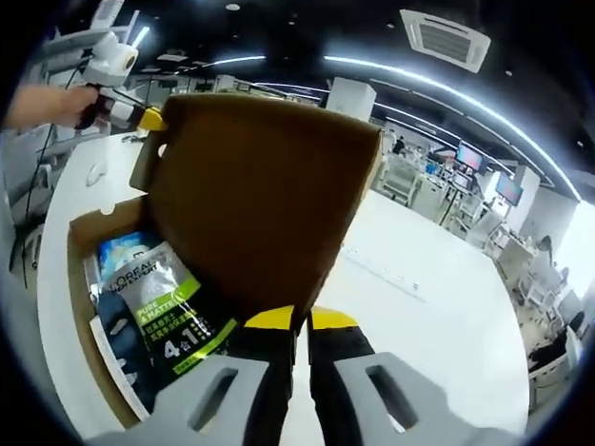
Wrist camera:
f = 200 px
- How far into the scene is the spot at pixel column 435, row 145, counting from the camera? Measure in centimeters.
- Approximately 481.3 cm.
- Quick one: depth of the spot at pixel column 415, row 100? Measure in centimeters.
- Approximately 401.2 cm.
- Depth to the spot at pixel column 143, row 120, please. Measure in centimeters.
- Approximately 18.8 cm.
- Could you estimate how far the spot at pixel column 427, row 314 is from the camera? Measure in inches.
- Approximately 11.8 in.
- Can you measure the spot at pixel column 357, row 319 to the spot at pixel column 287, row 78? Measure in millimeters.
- Approximately 6612 mm.
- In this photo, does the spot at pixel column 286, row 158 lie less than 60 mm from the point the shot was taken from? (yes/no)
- No.
